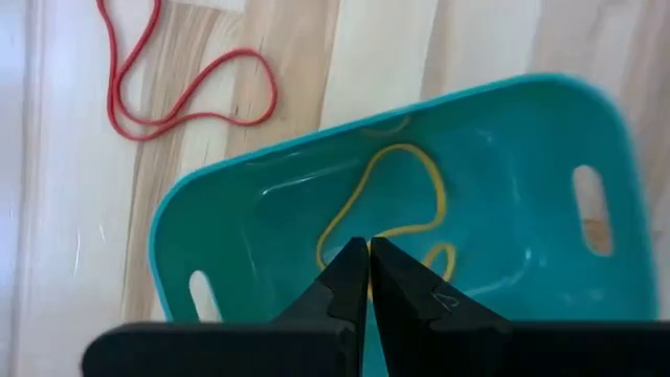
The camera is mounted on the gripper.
how far away is the teal basket near (523, 157) from the camera in this shot
Options: 6.0 inches | 4.0 inches

6.0 inches

What is the true 3D distance from the teal basket near (523, 157) to the point at (219, 194)?
Options: 11.5 inches | 1.2 inches | 5.4 inches | 2.5 inches

5.4 inches

Hey, which is nearer the camera, the point at (5, 262) or the point at (219, 194)?
Options: the point at (219, 194) | the point at (5, 262)

the point at (219, 194)

From where this photo was taken, how far away is the point at (485, 193)?
Options: 4.2 inches | 6.4 inches

6.4 inches

Camera-to-point at (627, 101) range?
Options: 2.9 inches | 1.3 inches | 6.3 inches | 0.6 inches

6.3 inches

what is distance of the point at (290, 268) to the camera
Options: 3.1 inches | 0.7 inches | 1.5 inches | 6.7 inches

6.7 inches

Say the depth of the point at (14, 170).
Options: 3.7 inches | 6.6 inches

6.6 inches

The point at (18, 24) — depth?
Options: 4.0 inches | 6.2 inches | 1.7 inches | 2.6 inches

6.2 inches

